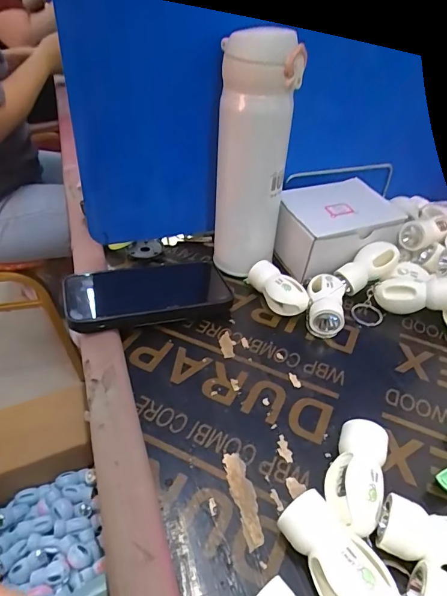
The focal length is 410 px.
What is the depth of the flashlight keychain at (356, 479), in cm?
25.6
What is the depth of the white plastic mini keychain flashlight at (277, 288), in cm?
40.1
